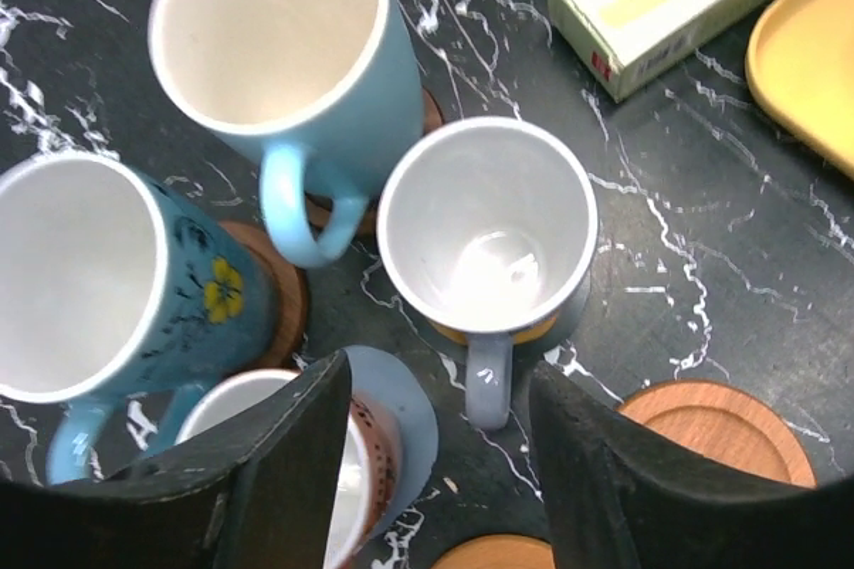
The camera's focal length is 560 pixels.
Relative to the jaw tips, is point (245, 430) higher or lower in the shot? Lower.
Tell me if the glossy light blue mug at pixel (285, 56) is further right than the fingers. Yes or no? No.
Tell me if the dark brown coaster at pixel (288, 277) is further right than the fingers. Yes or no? No.
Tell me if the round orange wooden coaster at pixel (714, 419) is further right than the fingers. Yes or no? Yes.
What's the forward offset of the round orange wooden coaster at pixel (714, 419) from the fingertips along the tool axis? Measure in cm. 3.0
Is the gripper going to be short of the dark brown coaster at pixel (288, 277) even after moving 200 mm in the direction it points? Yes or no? No.
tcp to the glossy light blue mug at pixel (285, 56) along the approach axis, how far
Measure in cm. 14.5
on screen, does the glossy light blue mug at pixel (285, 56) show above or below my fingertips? Above.
